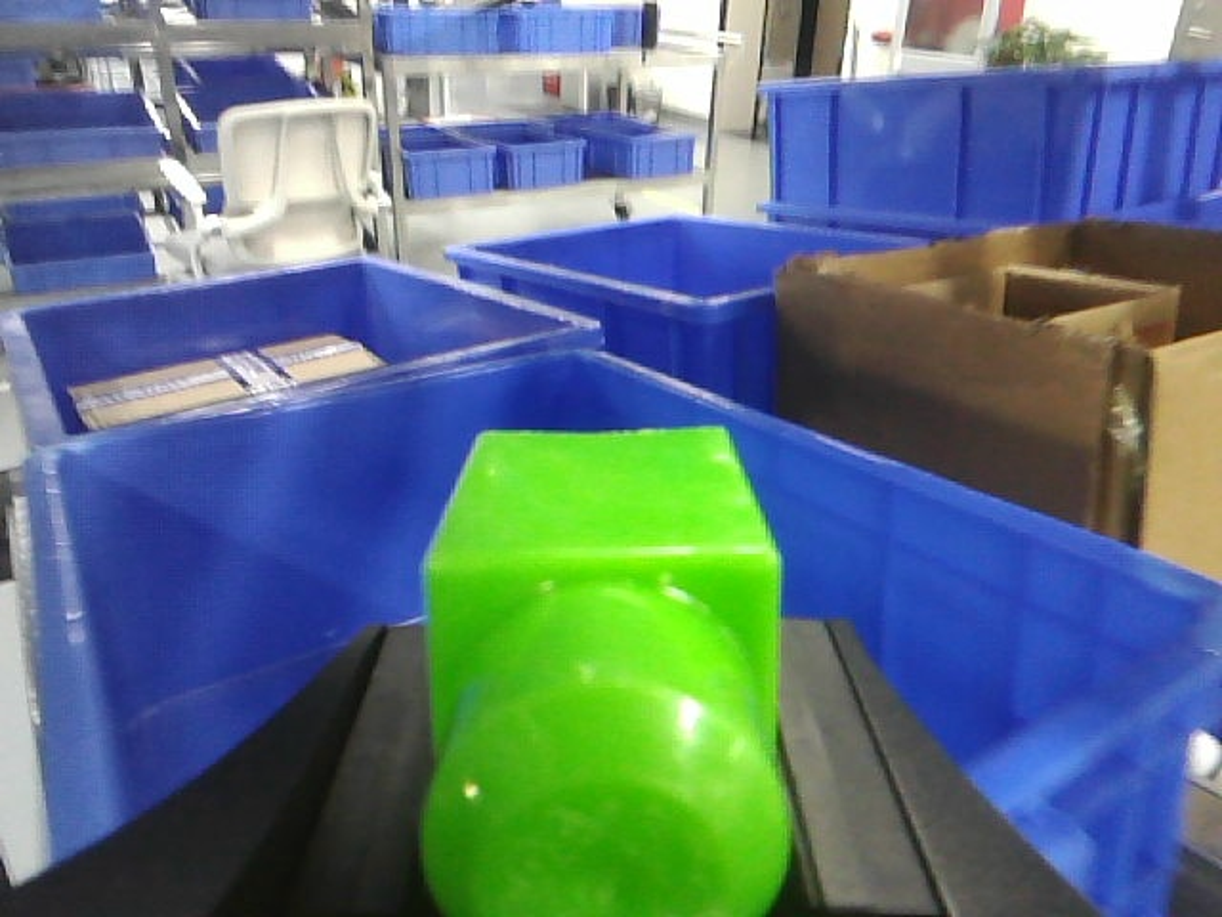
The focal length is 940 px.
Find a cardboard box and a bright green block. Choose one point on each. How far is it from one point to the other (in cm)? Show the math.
Cardboard box: at (1093, 430), depth ≈ 48.1 cm
Bright green block: at (604, 572), depth ≈ 8.3 cm
Difference in the image plane ≈ 25.5 cm
Depth difference = 48.1 − 8.3 = 39.8 cm
Total distance = √(difference in the image plane² + depth difference²) = √(25.5² + 39.8²) = 47.3 cm
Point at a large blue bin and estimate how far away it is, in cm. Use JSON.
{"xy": [214, 553], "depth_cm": 50.6}
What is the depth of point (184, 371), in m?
0.851
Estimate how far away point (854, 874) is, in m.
0.070
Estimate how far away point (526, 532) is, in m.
0.085
